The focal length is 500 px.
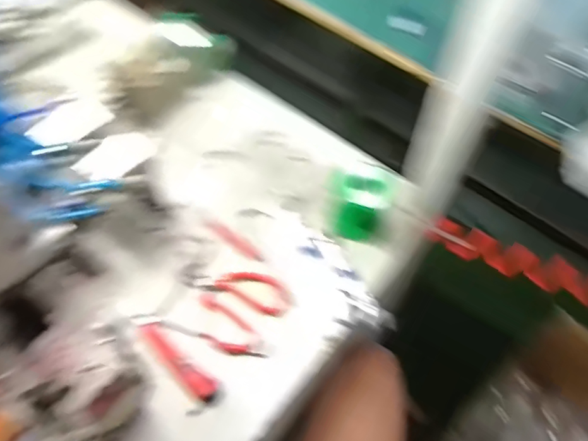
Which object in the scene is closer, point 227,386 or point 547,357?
point 227,386

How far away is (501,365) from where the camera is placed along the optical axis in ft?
3.51

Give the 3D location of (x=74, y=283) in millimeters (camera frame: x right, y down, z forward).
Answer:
(-252, 72, 598)

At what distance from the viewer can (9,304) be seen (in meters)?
0.55

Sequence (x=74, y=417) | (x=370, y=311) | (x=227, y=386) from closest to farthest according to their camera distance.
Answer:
1. (x=74, y=417)
2. (x=227, y=386)
3. (x=370, y=311)

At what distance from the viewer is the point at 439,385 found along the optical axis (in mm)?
1144

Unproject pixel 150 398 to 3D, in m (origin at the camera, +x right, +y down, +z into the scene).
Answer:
(-0.148, 0.183, 0.530)

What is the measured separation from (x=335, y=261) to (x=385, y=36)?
18.14 inches

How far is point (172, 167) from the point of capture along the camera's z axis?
2.208 ft

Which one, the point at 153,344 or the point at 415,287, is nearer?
the point at 153,344

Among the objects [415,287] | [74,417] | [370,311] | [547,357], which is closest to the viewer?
[74,417]

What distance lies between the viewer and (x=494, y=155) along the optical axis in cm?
132.0

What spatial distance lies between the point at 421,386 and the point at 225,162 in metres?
0.76

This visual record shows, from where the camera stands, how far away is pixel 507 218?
52.16 inches

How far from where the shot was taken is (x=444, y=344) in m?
1.15

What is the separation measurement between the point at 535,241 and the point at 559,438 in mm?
481

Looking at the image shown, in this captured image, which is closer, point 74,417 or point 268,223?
point 74,417

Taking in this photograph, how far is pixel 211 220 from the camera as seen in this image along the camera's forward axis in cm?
64.7

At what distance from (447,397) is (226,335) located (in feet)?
2.50

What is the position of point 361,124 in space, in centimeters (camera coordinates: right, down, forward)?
(15.8, -22.5, 117.1)

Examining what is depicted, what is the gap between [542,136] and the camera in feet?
1.82

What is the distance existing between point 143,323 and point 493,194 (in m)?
1.06

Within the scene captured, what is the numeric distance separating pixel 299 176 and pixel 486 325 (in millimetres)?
645
